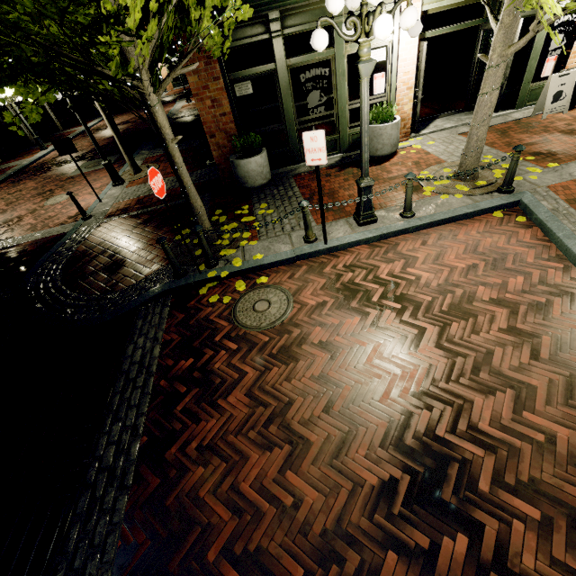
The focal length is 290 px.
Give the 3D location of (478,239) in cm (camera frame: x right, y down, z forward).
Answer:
(333, -84, 504)

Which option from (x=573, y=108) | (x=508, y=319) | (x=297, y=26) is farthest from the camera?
(x=573, y=108)

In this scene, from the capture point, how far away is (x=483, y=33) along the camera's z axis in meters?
8.29

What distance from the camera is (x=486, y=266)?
4531 millimetres

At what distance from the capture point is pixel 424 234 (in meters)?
5.44

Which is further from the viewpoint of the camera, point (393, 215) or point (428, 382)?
point (393, 215)

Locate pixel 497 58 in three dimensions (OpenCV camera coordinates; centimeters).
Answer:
(358, -391, 492)

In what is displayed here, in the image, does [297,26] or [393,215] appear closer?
[393,215]

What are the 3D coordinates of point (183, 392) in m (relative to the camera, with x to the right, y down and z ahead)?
(-1.40, 1.40, 3.84)

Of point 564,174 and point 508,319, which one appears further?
point 564,174

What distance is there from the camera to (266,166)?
25.9 ft

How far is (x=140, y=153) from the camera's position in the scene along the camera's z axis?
46.0 ft

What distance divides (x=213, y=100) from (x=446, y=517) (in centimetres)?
892

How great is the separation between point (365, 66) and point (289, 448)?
16.8 ft

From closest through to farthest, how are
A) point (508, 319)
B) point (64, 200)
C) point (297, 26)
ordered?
point (508, 319), point (297, 26), point (64, 200)

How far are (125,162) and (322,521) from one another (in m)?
16.1

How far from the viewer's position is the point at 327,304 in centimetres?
455

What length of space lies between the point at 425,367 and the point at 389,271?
1.85 m

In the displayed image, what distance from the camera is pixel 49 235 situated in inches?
344

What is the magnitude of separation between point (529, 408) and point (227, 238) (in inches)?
221

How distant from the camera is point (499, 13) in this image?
8008mm

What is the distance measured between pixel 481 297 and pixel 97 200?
11423 mm

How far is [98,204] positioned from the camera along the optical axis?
9.60 meters
